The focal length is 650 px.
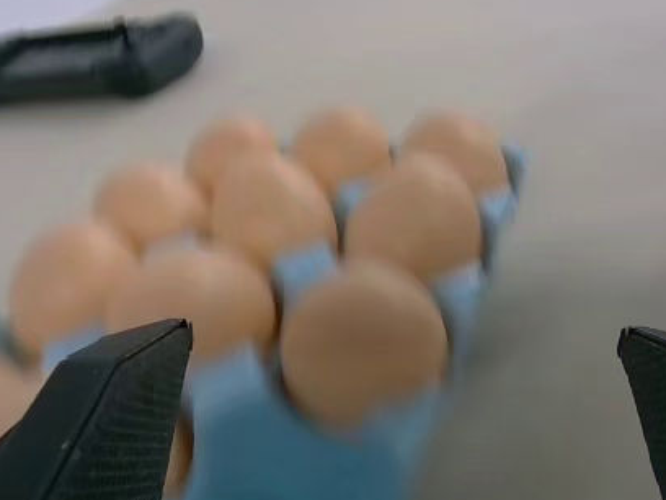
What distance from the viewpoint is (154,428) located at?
0.274ft

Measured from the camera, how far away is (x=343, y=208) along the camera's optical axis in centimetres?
22.4

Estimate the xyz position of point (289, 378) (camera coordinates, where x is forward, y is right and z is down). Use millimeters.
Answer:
(155, -10, 31)

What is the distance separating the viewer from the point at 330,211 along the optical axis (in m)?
0.219

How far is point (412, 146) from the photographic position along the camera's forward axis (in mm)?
252

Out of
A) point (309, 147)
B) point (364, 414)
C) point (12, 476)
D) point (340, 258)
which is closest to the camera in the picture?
point (12, 476)

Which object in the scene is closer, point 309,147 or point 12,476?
point 12,476

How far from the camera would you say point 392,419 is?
149 millimetres

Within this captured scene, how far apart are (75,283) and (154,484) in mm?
124

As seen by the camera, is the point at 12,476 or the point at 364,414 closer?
the point at 12,476

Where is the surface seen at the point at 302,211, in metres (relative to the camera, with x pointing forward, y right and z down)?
(0.208, -0.010, -0.012)

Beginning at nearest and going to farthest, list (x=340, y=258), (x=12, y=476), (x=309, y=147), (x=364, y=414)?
(x=12, y=476)
(x=364, y=414)
(x=340, y=258)
(x=309, y=147)

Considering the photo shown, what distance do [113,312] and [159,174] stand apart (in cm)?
7.5

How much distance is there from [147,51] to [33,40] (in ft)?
0.485

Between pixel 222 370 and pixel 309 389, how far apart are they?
0.021 meters

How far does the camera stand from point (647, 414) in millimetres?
92

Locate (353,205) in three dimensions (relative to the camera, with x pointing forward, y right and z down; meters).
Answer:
(0.222, 0.007, -0.015)

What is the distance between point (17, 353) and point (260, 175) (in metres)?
0.093

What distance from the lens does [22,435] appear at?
0.066 metres

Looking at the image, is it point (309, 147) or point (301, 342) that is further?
point (309, 147)

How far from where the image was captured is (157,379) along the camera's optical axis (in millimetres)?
86

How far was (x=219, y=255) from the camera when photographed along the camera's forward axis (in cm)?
17.9

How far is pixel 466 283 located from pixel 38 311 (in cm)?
12.6
